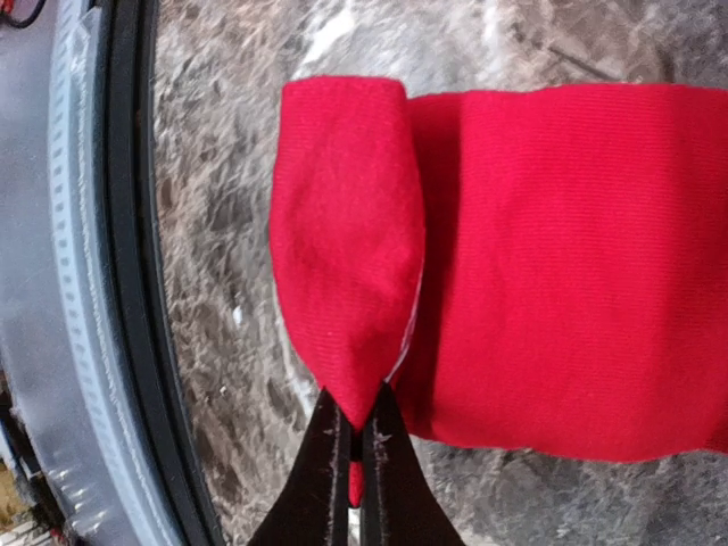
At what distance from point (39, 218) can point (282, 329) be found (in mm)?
224

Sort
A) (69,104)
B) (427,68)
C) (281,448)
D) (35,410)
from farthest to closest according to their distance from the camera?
(35,410)
(69,104)
(281,448)
(427,68)

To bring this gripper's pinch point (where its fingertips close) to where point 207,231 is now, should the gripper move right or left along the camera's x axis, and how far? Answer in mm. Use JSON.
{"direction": "left", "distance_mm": 50}

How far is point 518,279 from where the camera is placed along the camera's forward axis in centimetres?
6.6

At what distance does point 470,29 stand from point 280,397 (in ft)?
0.393

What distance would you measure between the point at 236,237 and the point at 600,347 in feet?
0.341

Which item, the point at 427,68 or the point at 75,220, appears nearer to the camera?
the point at 427,68

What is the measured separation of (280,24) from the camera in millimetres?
98

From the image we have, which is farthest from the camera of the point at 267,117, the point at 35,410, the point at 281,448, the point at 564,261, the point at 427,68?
the point at 35,410

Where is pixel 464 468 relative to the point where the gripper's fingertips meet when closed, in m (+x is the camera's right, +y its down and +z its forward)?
(0.030, 0.023, 0.015)

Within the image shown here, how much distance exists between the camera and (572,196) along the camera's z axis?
58 mm

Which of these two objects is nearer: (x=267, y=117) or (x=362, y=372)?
(x=362, y=372)

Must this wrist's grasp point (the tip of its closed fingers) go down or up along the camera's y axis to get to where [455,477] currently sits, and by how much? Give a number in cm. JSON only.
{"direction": "down", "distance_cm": 2.7}

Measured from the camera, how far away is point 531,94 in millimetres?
62

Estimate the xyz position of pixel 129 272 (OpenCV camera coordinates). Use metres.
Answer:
(-0.101, -0.001, 0.157)

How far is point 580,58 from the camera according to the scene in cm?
6.5

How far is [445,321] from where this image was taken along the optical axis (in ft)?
0.251

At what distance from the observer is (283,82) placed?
0.101 metres

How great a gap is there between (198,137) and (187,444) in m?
0.136

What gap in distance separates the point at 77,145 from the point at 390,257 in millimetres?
191

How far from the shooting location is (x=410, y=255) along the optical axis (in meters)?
0.068

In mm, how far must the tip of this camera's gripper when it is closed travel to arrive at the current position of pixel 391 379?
10

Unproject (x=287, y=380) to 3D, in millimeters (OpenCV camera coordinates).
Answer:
(-21, 34, 120)

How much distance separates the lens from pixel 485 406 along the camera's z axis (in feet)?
0.243

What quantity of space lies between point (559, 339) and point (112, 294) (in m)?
0.190

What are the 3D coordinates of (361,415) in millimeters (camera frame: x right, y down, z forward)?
(2, 27, 70)

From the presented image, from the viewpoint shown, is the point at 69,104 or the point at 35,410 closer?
the point at 69,104
